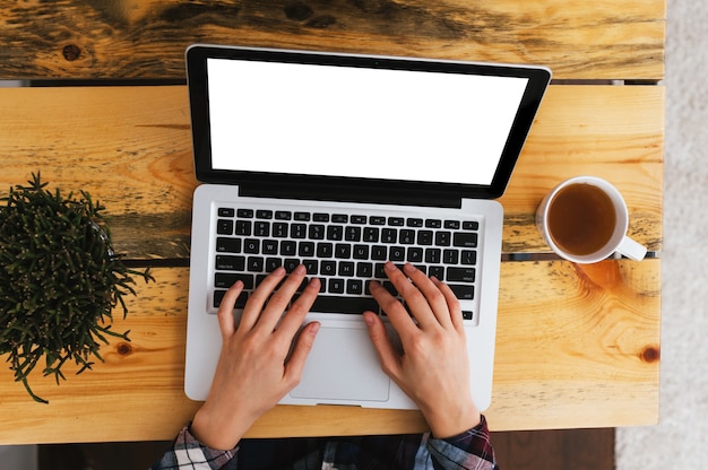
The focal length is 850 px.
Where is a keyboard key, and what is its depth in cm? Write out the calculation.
Pixel: (344, 304)
Edges: (313, 304), (378, 305)
Apparent size = √((378 - 313)² + (305 - 304)²) = 65 px
Real size ≈ 6.5 cm
Distance = focal length × real size / apparent size = 850 × 6.5 / 65 = 85.0 cm
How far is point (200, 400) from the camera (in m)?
0.862
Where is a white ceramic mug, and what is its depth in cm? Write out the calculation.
Pixel: (587, 222)
Edges: (543, 199), (646, 252)
Apparent size = √((646 - 543)² + (252 - 199)²) = 116 px
Real size ≈ 11.7 cm
Distance = focal length × real size / apparent size = 850 × 11.7 / 116 = 85.7 cm
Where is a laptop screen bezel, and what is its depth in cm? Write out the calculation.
Pixel: (355, 184)
Edges: (192, 123), (525, 133)
Apparent size = √((525 - 192)² + (133 - 123)²) = 333 px
Real size ≈ 32.4 cm
Distance = focal length × real size / apparent size = 850 × 32.4 / 333 = 82.7 cm
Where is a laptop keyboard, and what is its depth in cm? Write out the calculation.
Pixel: (342, 252)
Edges: (217, 250), (475, 257)
Apparent size = √((475 - 217)² + (257 - 250)²) = 258 px
Real size ≈ 25.9 cm
Distance = focal length × real size / apparent size = 850 × 25.9 / 258 = 85.3 cm
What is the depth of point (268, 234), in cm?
85.1
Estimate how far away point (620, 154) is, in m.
0.891
